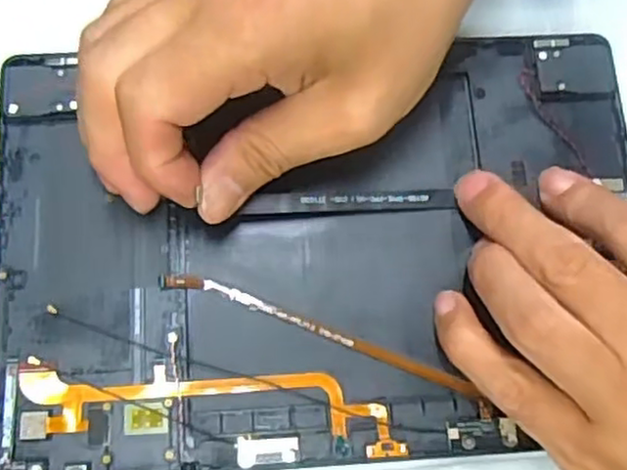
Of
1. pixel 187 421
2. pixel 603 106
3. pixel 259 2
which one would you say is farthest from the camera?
pixel 603 106

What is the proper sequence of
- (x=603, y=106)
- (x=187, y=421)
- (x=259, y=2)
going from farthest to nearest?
(x=603, y=106) > (x=187, y=421) > (x=259, y=2)

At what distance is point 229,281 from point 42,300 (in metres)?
0.066

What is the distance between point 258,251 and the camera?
0.821 feet

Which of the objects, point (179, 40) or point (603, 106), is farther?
point (603, 106)

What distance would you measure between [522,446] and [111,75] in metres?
0.179

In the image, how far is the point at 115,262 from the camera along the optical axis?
0.245 meters

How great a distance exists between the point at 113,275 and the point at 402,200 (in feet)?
0.354

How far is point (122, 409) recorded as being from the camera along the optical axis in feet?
0.758

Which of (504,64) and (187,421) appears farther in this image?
(504,64)

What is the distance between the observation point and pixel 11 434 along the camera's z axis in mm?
225

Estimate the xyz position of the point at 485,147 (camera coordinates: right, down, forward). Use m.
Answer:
(0.066, -0.034, 0.266)

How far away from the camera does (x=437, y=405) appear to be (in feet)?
0.785

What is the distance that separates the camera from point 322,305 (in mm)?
247

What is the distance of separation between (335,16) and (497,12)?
4.23 inches

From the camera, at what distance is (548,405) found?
216 mm

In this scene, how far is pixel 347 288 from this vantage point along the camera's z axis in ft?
0.818

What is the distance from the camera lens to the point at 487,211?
23.7 cm

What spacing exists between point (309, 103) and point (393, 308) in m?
0.080

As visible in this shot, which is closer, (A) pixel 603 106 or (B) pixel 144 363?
(B) pixel 144 363

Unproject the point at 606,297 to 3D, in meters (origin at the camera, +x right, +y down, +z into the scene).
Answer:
(0.088, 0.019, 0.209)

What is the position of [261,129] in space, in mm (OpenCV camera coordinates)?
(-17, -35, 224)

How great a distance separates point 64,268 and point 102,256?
0.014m
